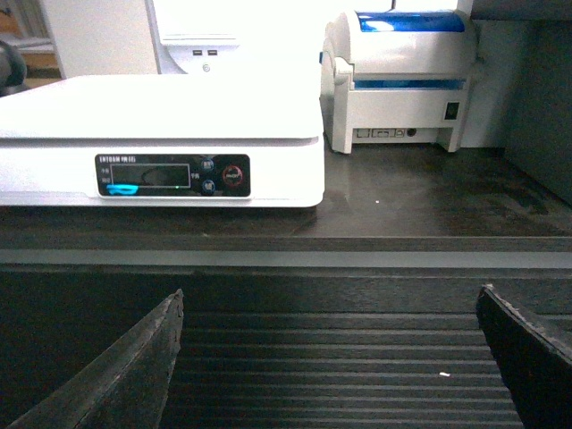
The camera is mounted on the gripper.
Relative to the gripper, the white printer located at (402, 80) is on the right.
